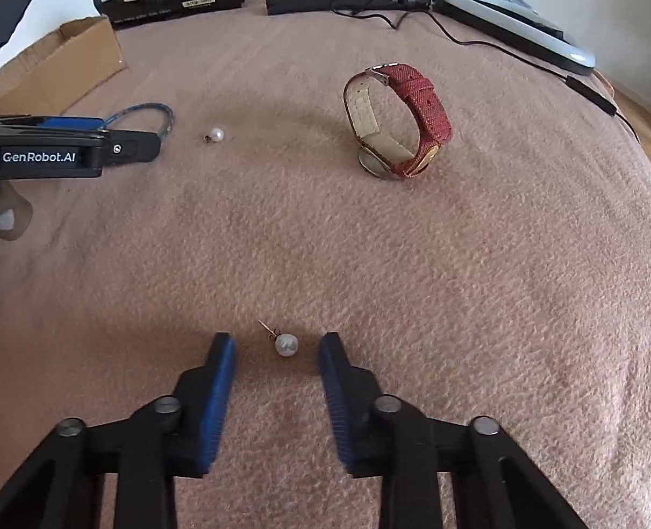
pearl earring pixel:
(285, 344)
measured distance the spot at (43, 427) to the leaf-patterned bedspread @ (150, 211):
Not in the image.
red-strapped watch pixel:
(400, 120)
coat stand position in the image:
Not in frame.
